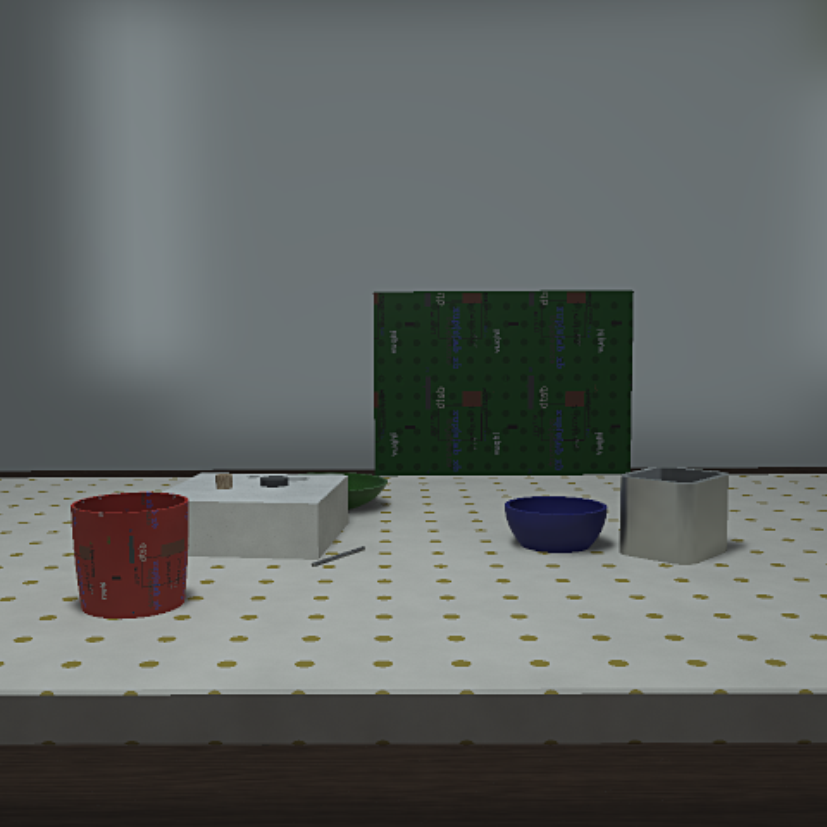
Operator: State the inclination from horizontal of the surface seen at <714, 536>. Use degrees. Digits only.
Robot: 90
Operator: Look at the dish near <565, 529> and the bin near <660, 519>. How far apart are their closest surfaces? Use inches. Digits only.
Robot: 0.5
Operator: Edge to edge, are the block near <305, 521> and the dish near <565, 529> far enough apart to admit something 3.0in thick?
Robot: Yes
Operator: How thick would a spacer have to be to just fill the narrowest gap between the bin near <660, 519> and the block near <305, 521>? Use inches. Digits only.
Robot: 9.4
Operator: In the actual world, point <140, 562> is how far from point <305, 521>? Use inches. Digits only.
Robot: 7.1
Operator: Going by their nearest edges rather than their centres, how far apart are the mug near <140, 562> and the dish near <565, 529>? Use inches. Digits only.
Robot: 10.8
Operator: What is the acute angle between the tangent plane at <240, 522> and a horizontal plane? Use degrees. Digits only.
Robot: 90
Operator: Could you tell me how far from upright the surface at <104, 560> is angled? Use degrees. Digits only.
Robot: 3
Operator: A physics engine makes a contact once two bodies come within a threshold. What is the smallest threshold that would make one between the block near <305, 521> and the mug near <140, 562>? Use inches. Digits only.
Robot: 2.6
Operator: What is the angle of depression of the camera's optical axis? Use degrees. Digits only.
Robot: 5
